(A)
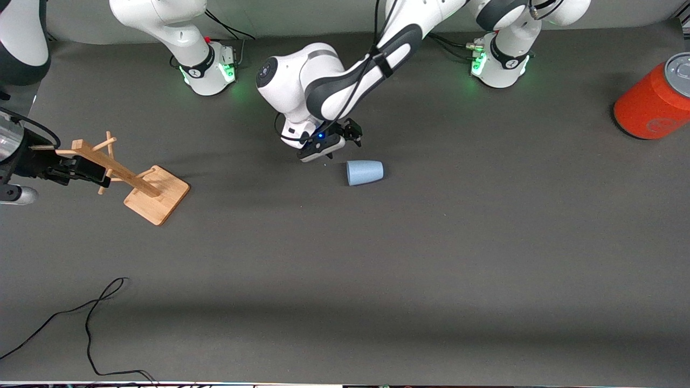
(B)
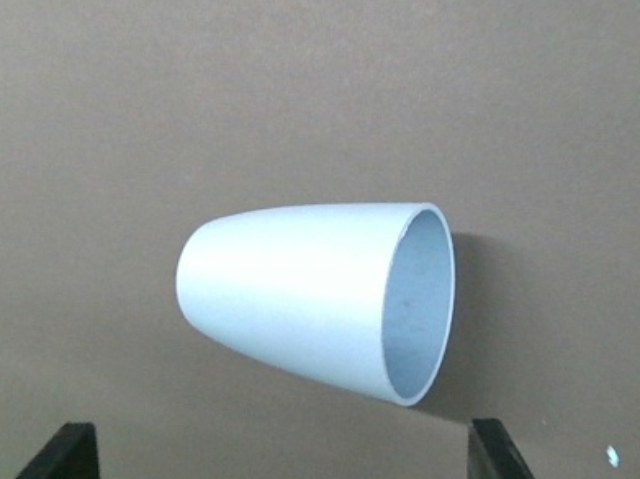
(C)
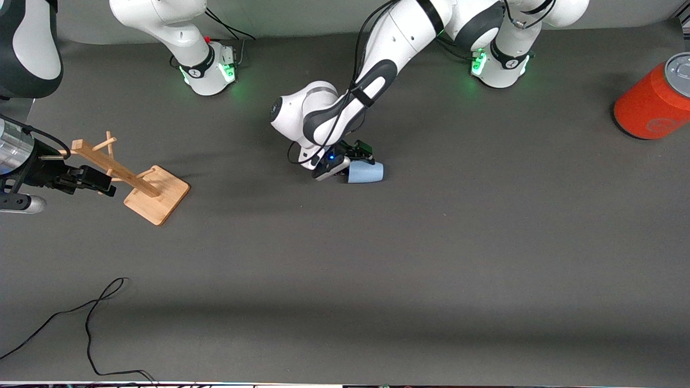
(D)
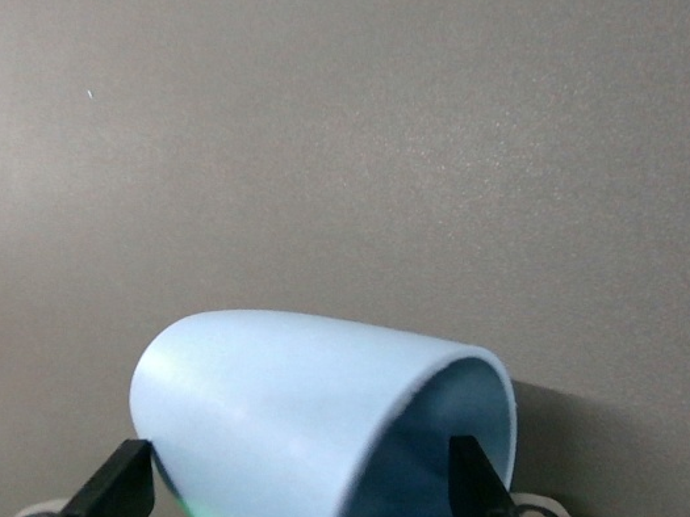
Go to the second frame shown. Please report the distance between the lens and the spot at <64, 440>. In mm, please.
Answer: 141mm
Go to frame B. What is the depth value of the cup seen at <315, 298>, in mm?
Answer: 230mm
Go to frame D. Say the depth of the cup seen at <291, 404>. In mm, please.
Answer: 111mm
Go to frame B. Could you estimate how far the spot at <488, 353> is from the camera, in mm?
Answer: 274mm
